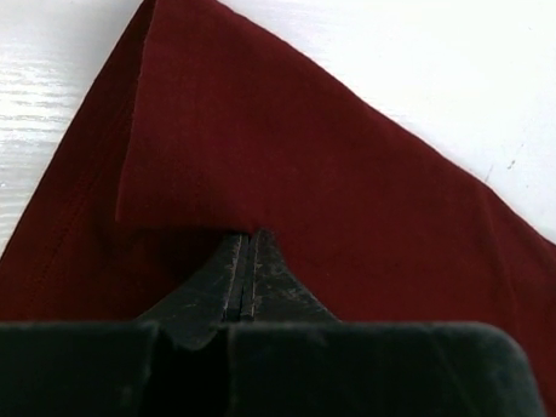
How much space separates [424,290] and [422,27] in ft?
0.419

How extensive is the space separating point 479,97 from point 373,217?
8.9 cm

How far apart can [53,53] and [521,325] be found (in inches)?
10.74

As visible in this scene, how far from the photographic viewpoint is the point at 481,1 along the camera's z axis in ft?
0.753

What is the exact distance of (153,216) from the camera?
179 millimetres

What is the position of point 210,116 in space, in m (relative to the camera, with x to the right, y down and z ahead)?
(-0.026, -0.035, 0.180)

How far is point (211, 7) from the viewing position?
0.178 metres

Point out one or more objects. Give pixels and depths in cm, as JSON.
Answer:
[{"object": "t-shirt", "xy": [279, 129], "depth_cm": 19.5}]

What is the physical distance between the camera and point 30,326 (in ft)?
0.110

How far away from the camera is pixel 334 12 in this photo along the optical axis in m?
0.206

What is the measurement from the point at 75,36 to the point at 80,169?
51 millimetres

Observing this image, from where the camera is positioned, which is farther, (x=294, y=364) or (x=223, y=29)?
(x=223, y=29)

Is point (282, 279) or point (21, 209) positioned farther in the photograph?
point (21, 209)

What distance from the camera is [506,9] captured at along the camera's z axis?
9.27 inches

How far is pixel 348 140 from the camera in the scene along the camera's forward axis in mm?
209

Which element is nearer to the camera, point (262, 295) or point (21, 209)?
point (262, 295)

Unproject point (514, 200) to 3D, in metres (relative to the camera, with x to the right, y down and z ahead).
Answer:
(0.134, -0.005, 0.270)

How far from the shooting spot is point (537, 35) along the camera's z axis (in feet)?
0.807
